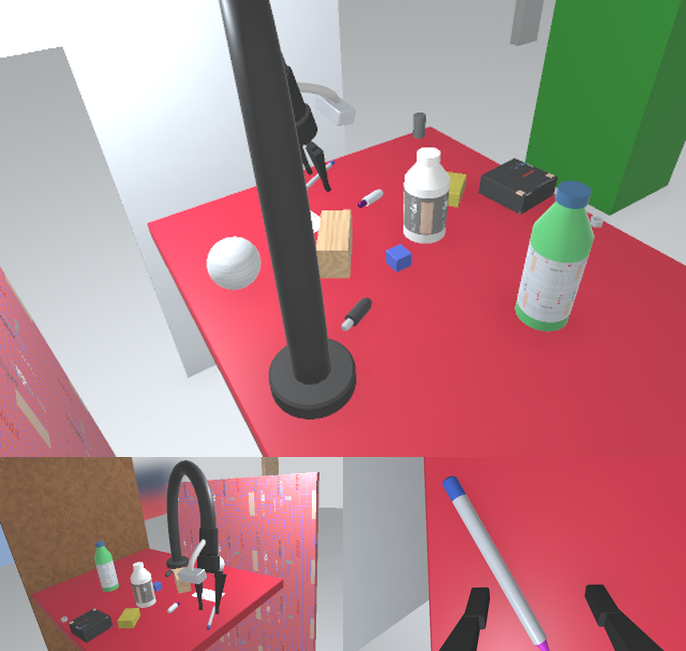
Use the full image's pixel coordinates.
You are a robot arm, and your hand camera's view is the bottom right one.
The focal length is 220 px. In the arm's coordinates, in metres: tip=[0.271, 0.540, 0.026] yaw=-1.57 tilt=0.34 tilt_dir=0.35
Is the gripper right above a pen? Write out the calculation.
Pen: pixel (495, 561)
Spot straight below the gripper: (537, 588)
Error right in the picture ≈ -0.020 m
Error up in the picture ≈ 0.015 m
Picture right, in the arm's axes = (cos(yaw), sin(yaw)) = (cos(-1.57), sin(-1.57)) = (0.001, -1.000)
Picture up, in the arm's axes = (-sin(yaw), cos(yaw)) = (1.000, 0.001)
Move = error right × picture right + error up × picture up = -0.020 × (0.001, -1.000) + 0.015 × (1.000, 0.001) = (0.015, 0.020) m
New position = tip + move = (0.271, 0.540) + (0.015, 0.020) = (0.286, 0.560) m
Length of the move = √(0.015² + 0.020²) = 0.025 m
Lined up (within 0.02 m)? 0.025 ≥ 0.02, so no
